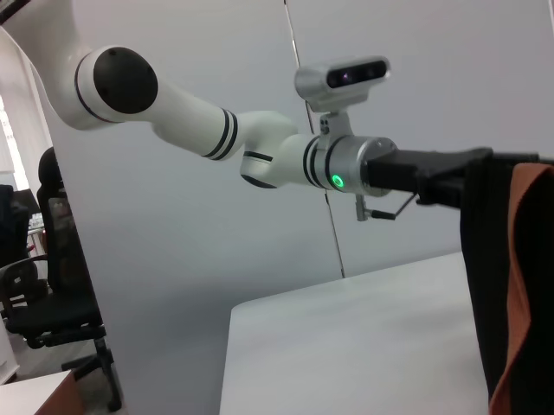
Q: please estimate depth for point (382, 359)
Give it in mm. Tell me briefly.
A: 576 mm or so.
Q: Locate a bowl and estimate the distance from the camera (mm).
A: I'd need a view that shows the bowl, and this one doesn't.
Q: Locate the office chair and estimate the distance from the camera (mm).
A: (52, 303), 2762 mm
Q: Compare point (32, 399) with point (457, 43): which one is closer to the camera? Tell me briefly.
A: Point (457, 43) is closer.
